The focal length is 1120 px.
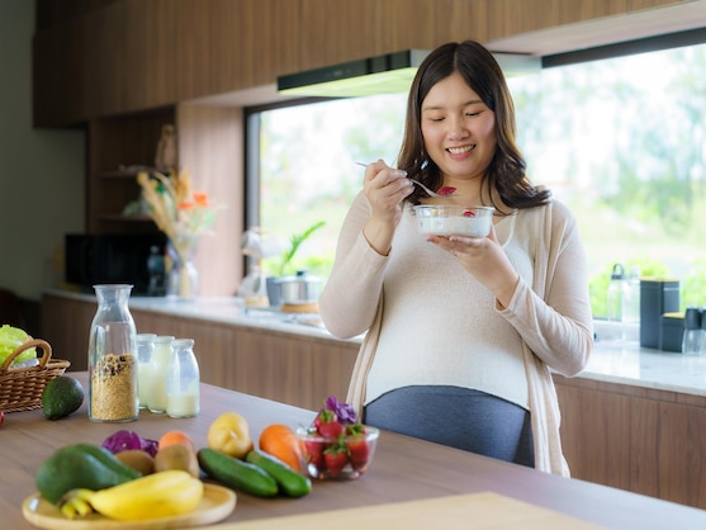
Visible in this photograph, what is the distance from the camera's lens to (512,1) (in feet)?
11.2

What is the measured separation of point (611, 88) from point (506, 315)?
6.71ft

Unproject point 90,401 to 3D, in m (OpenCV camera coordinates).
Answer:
(-0.51, 0.27, 2.18)

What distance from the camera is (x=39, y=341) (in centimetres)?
233

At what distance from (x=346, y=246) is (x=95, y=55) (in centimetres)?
434

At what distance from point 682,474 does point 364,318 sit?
106cm

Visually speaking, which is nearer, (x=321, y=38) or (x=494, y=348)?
(x=494, y=348)

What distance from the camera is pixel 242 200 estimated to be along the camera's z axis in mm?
5673

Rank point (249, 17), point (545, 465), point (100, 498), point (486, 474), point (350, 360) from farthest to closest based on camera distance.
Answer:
1. point (249, 17)
2. point (350, 360)
3. point (545, 465)
4. point (486, 474)
5. point (100, 498)

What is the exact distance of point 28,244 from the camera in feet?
22.4

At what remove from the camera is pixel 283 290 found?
15.1 feet

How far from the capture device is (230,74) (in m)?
4.97

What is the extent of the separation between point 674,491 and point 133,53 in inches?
154

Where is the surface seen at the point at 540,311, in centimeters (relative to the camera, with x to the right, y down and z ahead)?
(33, 8, 198)

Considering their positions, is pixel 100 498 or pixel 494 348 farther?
pixel 494 348

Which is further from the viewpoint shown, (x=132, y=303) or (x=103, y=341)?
(x=132, y=303)

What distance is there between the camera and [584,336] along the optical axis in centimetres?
209

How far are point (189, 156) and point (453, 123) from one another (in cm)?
349

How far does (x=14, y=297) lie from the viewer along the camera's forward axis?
6.49m

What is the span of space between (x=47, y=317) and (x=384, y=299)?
4517 mm

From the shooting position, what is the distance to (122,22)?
19.2 feet

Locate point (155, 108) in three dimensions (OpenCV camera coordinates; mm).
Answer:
(-1003, -794, 5671)

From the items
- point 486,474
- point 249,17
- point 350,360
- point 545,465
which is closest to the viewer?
point 486,474
